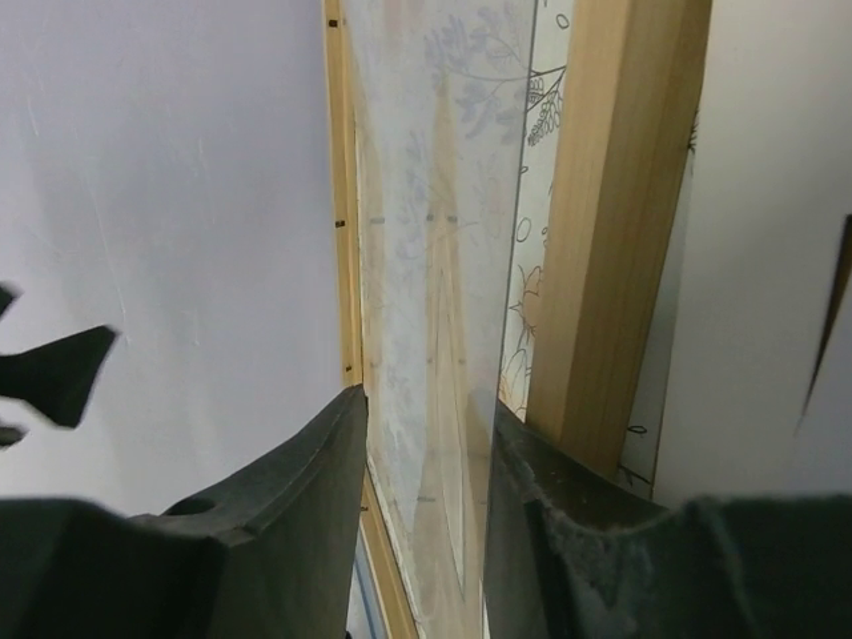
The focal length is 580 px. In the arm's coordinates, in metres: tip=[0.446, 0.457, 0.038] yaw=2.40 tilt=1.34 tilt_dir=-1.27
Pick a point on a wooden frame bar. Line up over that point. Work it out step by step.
Wooden frame bar: pixel (635, 59)
Spot straight below the gripper: (532, 381)
Error right in the image ≈ 0.050 m
Error up in the image ≈ 0.076 m
Image right, in the arm's axes = (cos(yaw), sin(yaw)) = (cos(2.40), sin(2.40)) = (-0.737, 0.675)
Image up, in the arm's axes = (-sin(yaw), cos(yaw)) = (-0.675, -0.737)
Move = error right × image right + error up × image up = 0.050 × (-0.737, 0.675) + 0.076 × (-0.675, -0.737) = (-0.088, -0.022) m
Target = tip + move = (0.446, 0.457) + (-0.088, -0.022) = (0.358, 0.435) m
Distance to move = √((-0.088)² + (-0.022)²) = 0.091 m
Lined up already (within 0.02 m)? 0.091 ≥ 0.02, so no
